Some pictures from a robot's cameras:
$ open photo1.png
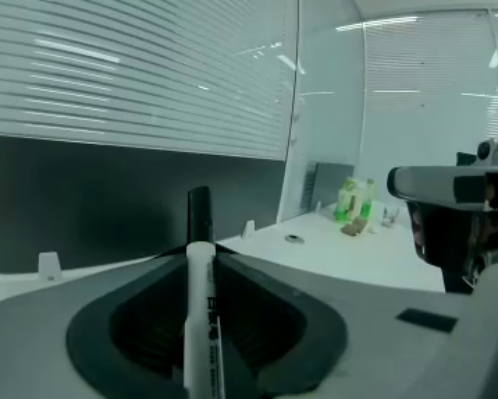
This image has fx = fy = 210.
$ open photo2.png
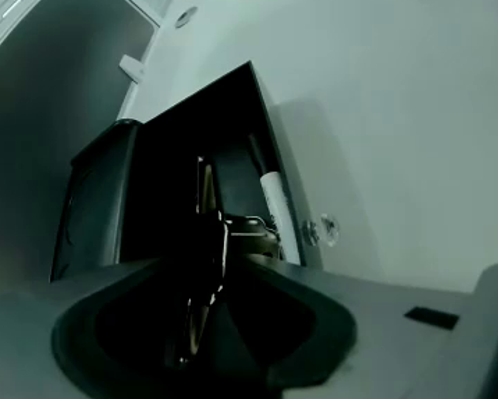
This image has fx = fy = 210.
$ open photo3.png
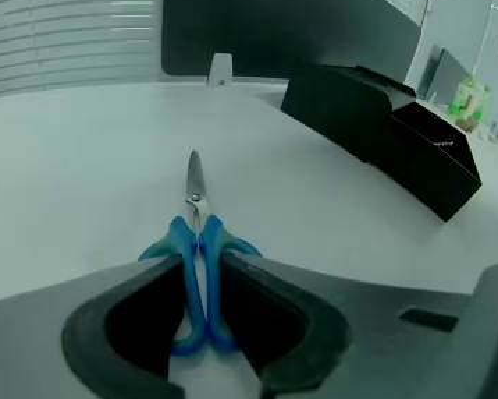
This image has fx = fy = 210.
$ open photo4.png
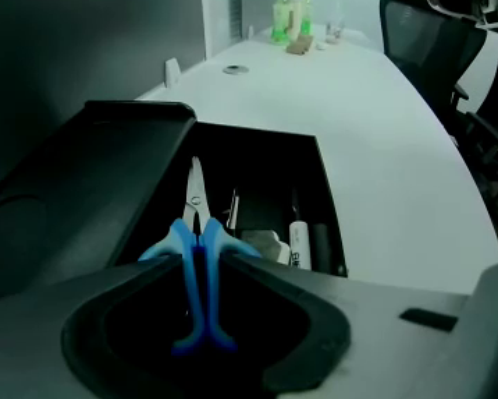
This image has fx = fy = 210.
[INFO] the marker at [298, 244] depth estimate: 6.8 inches
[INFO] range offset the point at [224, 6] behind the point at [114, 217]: 15.7 inches
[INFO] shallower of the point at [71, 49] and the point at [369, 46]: the point at [71, 49]
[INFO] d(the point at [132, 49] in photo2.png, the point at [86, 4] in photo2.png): 5.4 inches
